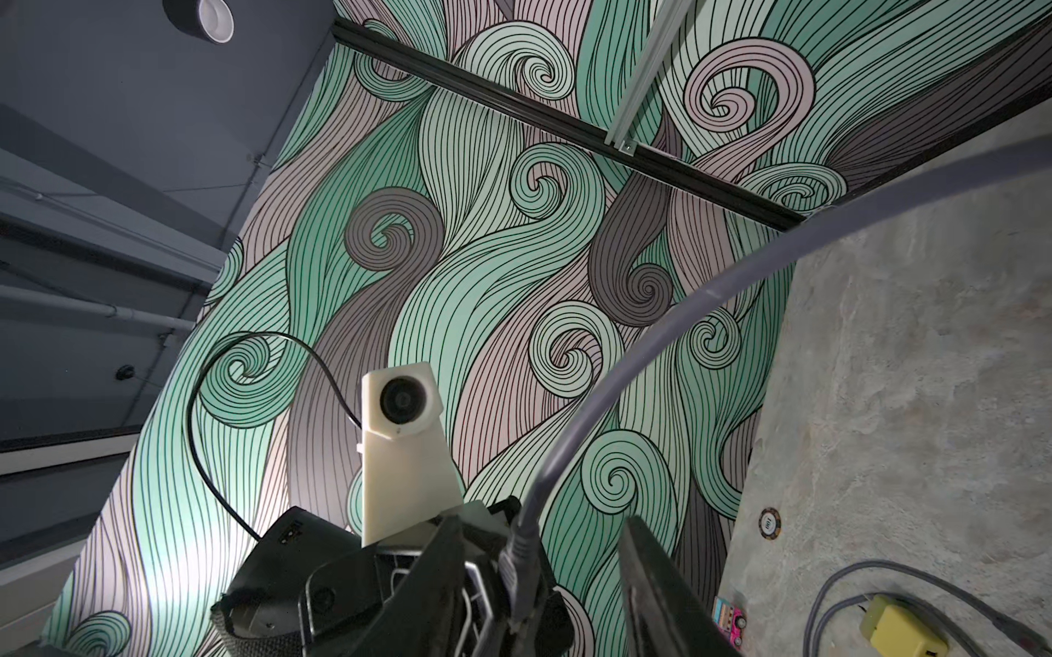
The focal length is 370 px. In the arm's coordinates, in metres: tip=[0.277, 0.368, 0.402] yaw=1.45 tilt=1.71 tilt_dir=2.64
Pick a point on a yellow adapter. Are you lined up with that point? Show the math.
Yellow adapter: pixel (896, 633)
Where the gripper would land if lowered straight down: (537, 535)
Offset right in the picture ≈ -0.082 m (as if seen from straight overhead; perspective puts the point's pixel right of the landing spot)
Offset up in the picture ≈ 0.215 m (as if seen from straight overhead; perspective puts the point's pixel below the landing spot)
Picture right, in the arm's axes = (cos(yaw), sin(yaw)) = (cos(1.45), sin(1.45)) = (0.121, 0.993)
Picture up, in the arm's axes = (-sin(yaw), cos(yaw)) = (-0.993, 0.121)
Move = offset right · picture right + offset up · picture up = -0.082 · (0.121, 0.993) + 0.215 · (-0.993, 0.121) = (-0.223, -0.055) m
Target = tip + move = (0.277, 0.368) + (-0.223, -0.055) = (0.054, 0.313) m
Distance to move = √((-0.223)² + (-0.055)²) = 0.230 m
Lined up (within 0.02 m)? 0.230 ≥ 0.02, so no
